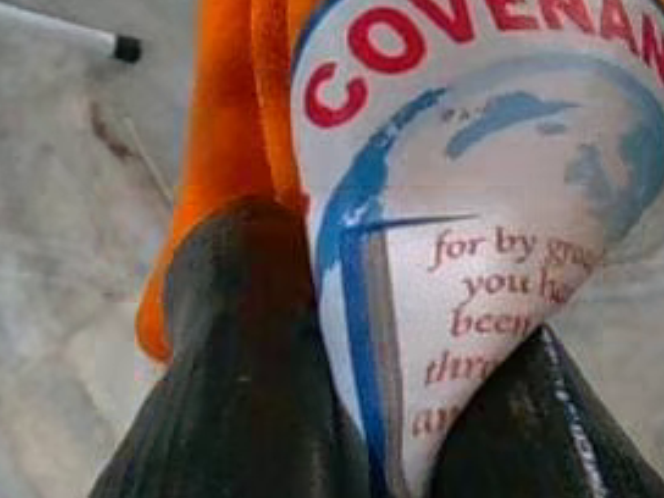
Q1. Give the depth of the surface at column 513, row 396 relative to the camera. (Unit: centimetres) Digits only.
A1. 6.2

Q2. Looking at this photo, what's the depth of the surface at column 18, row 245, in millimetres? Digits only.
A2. 891

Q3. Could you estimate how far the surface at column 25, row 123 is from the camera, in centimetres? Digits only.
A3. 96.5

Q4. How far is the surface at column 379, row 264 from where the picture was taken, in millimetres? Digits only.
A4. 64

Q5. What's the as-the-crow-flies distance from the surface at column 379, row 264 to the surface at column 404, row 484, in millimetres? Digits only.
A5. 14

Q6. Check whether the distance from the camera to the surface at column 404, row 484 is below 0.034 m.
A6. No

